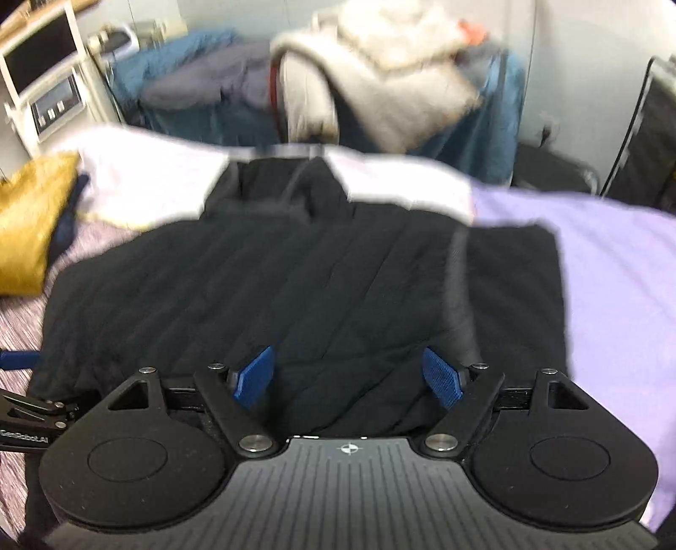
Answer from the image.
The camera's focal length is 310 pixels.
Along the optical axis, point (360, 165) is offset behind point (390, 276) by 18.4 centimetres.
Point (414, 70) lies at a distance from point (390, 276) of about 46.5 centimetres.
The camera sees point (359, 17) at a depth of 53.7 centimetres.
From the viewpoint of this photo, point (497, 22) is 73.4 centimetres away.
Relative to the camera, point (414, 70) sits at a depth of 47.8 centimetres.
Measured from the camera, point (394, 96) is 48.8 centimetres away.
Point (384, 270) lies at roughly 21.0 centimetres from the camera.
